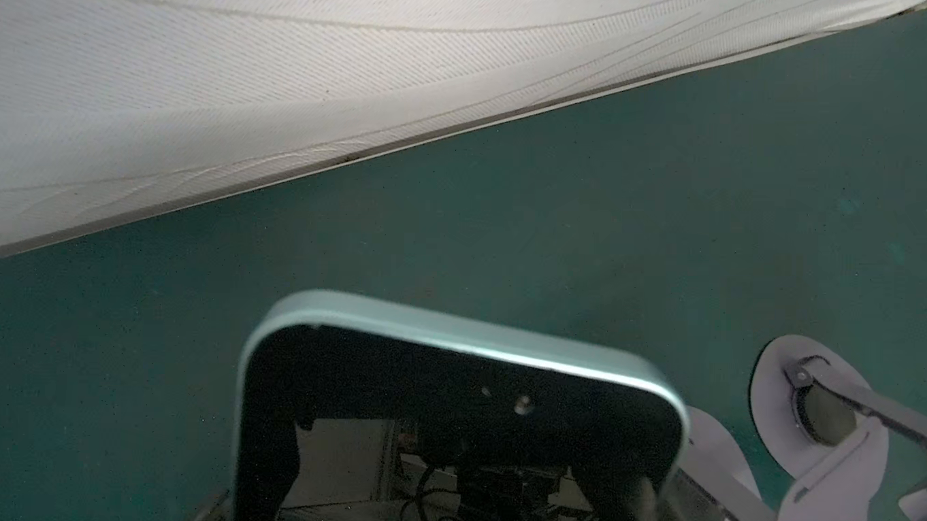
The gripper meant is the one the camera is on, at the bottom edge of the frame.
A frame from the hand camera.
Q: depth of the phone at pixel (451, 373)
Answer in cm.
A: 6.5 centimetres.
